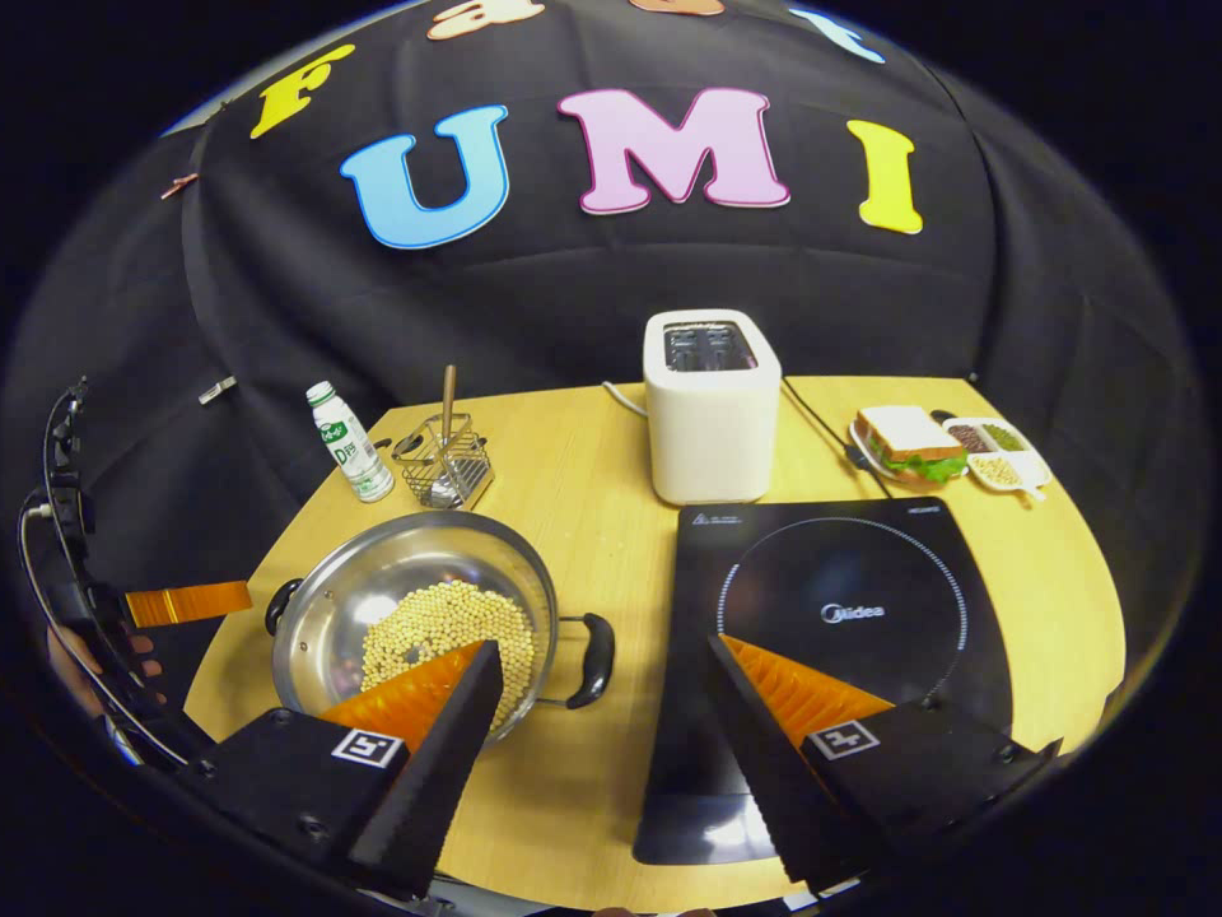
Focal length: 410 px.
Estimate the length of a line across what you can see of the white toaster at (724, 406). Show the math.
Actual span ≈ 12.5 cm
Opposite edges: (645, 409), (778, 405)
Span in the image = √((778 − 645)² + (409 − 405)²) = 133 px
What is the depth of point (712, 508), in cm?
37.8
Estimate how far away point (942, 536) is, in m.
0.27
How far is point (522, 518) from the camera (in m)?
0.49
